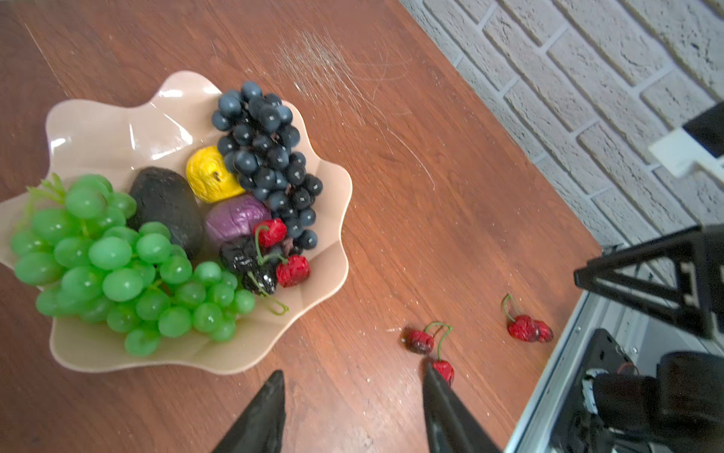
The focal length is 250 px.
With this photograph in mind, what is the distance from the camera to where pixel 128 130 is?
22.9 centimetres

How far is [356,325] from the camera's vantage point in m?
0.281

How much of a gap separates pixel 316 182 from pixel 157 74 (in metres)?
0.254

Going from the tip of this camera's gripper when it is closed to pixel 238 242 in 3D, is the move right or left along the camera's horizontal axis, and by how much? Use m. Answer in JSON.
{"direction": "left", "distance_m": 0.094}

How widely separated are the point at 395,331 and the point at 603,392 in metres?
0.276

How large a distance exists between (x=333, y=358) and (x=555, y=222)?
1.527 feet

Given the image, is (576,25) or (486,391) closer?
(486,391)

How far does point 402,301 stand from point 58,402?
0.307m

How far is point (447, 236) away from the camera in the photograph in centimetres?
36.8

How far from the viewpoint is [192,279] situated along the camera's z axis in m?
0.186

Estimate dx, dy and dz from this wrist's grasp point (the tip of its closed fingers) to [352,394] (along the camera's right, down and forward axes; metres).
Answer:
(-0.002, 0.099, 0.163)

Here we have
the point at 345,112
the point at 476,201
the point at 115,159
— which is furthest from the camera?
the point at 476,201

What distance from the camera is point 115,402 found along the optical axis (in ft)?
0.655

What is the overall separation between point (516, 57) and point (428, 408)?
60.9cm

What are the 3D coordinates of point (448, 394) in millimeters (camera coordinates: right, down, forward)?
(28, 45, 77)

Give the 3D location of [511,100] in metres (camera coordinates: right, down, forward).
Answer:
(0.319, -0.257, 0.520)

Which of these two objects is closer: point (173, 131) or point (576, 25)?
point (173, 131)

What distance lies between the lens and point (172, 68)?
0.318 metres

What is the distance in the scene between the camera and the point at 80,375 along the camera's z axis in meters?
0.199

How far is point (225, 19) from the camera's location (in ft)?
1.224

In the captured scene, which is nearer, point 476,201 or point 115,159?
point 115,159

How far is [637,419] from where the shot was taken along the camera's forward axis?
0.930 ft

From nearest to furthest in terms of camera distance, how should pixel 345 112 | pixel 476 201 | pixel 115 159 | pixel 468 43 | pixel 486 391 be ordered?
pixel 115 159
pixel 486 391
pixel 345 112
pixel 476 201
pixel 468 43

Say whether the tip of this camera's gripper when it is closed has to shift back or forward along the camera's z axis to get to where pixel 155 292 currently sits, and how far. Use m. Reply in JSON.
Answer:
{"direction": "forward", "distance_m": 0.077}

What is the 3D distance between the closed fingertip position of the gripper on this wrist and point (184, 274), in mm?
148

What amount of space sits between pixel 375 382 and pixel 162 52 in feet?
1.480

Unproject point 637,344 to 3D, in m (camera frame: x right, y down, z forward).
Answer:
(0.449, 0.162, 0.404)
